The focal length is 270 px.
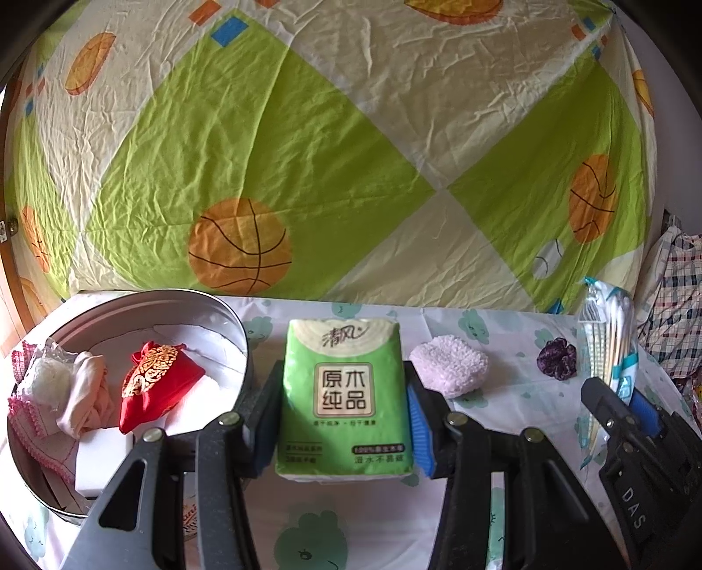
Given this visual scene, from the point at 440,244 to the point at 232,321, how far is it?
0.27m

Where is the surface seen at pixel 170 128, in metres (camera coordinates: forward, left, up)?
(0.229, 0.213, 0.211)

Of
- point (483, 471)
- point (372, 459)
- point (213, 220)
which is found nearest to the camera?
point (483, 471)

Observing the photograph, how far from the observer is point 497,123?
23.2 centimetres

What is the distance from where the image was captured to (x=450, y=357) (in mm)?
240

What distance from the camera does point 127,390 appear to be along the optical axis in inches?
5.72

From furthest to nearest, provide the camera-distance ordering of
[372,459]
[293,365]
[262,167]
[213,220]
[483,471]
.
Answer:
[213,220] → [262,167] → [293,365] → [372,459] → [483,471]

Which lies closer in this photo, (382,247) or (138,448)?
(138,448)

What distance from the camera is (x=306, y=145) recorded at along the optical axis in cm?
25.3

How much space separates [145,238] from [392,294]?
0.38 meters

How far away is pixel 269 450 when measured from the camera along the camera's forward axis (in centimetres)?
7.8

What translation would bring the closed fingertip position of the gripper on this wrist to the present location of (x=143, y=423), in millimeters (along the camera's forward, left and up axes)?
(11, 148, -57)

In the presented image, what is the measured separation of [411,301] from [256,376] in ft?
0.81

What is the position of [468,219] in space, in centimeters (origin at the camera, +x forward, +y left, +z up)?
(32.0, -16.8, 10.7)

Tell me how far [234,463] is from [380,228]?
0.990 ft

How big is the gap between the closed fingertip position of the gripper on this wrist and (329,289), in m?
0.25

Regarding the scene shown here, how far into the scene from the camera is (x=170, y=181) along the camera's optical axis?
265 millimetres

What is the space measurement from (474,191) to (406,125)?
0.400ft

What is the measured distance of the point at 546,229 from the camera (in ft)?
1.02

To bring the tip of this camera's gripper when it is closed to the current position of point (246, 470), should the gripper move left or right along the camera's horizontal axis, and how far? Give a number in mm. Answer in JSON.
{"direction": "left", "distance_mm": 29}

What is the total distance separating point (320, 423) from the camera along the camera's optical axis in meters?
0.09

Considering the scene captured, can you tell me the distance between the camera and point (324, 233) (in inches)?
12.53

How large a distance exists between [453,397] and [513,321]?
0.696 feet

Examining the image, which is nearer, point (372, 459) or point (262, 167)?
point (372, 459)

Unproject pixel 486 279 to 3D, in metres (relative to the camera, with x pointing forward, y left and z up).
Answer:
(0.363, -0.216, 0.031)

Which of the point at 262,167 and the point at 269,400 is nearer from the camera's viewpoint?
the point at 269,400

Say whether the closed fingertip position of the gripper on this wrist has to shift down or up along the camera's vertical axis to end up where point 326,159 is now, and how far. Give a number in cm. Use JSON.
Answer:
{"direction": "up", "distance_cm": 18.7}
